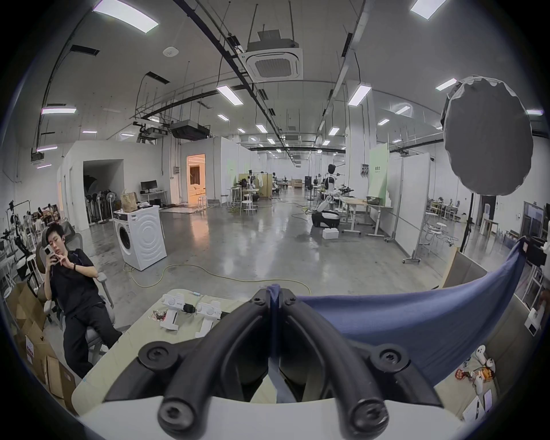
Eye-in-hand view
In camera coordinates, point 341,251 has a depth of 265.3 cm.
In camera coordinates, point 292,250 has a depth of 275.0 cm.
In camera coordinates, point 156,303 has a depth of 77.1 cm.
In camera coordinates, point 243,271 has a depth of 207.2 cm.
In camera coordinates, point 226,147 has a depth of 649.8 cm.
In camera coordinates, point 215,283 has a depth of 175.6 cm.
